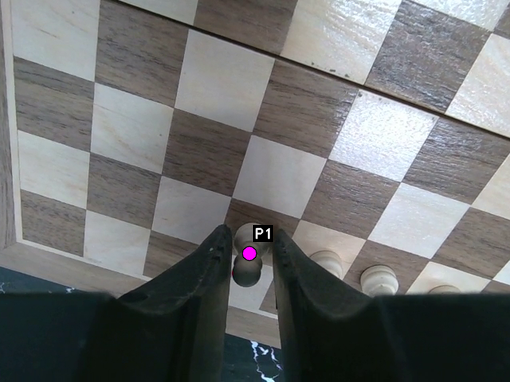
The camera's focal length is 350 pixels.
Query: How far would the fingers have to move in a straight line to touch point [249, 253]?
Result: About 1.5 centimetres.
